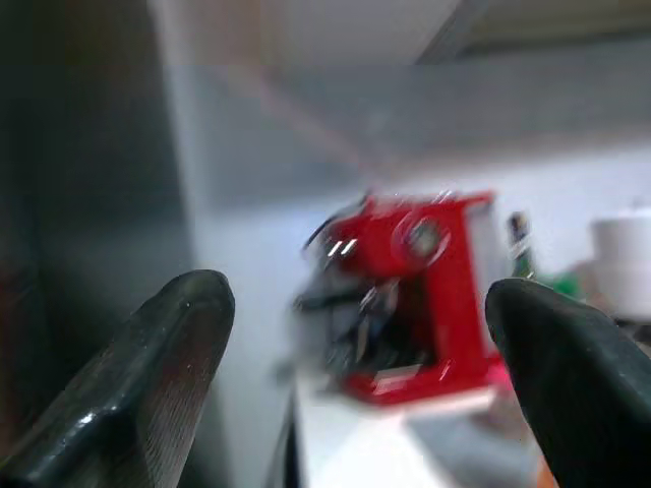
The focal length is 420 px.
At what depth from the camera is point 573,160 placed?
0.856 meters

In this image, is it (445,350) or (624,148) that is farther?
(624,148)

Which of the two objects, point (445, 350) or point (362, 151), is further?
point (362, 151)

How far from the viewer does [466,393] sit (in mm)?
561

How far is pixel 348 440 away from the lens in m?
0.481

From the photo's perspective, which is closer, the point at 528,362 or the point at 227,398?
the point at 528,362

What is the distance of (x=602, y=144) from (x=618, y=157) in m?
0.045

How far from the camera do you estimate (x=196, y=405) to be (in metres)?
0.081

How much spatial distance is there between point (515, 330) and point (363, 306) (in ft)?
1.912

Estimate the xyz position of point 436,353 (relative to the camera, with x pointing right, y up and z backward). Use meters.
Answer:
(0.154, -0.156, -0.591)

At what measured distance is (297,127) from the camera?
831mm

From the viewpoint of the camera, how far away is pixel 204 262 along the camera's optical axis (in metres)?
0.785

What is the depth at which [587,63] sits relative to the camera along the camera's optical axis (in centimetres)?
87.2

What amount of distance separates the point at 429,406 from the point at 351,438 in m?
0.120

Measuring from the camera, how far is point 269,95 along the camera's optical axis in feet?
2.728

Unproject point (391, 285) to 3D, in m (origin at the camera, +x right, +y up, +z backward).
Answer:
(0.095, -0.063, -0.640)

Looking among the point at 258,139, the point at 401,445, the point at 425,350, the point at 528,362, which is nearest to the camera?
the point at 528,362

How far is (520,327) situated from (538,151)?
880 mm

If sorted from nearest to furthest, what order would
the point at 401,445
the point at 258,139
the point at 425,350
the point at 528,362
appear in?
the point at 528,362, the point at 401,445, the point at 425,350, the point at 258,139

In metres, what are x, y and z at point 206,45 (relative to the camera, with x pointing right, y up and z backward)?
(-0.246, 0.400, -0.824)

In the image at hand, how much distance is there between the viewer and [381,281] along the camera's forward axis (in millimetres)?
601

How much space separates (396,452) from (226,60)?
762 millimetres

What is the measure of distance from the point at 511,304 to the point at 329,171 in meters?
0.754
